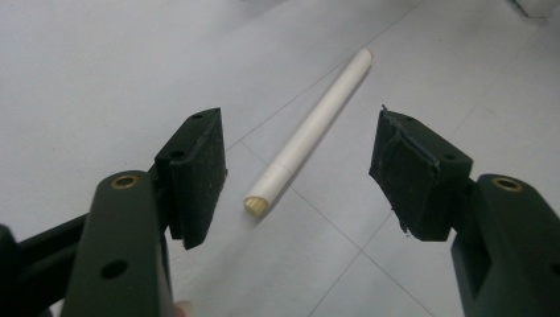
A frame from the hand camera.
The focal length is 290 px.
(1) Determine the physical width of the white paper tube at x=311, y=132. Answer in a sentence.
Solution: It's about 15 millimetres across.
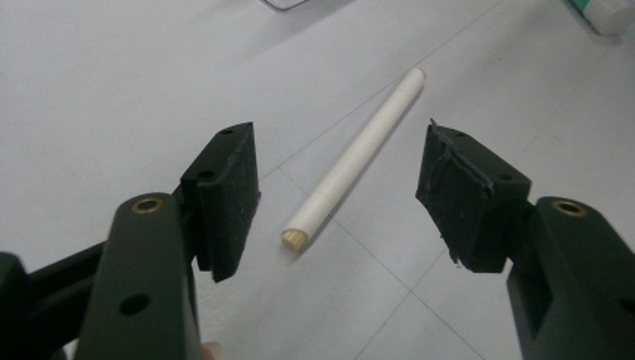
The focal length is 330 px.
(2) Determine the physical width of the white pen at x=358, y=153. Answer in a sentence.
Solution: It's about 13 millimetres across.
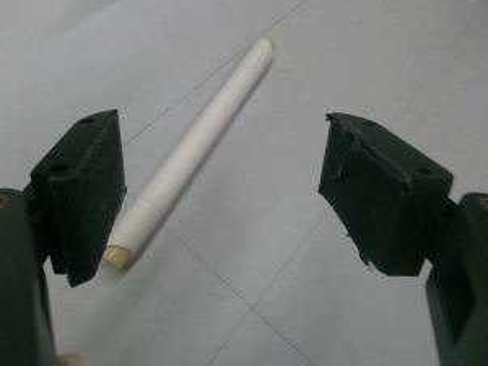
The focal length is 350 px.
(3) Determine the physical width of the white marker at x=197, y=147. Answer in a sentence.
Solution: It's about 12 millimetres across.
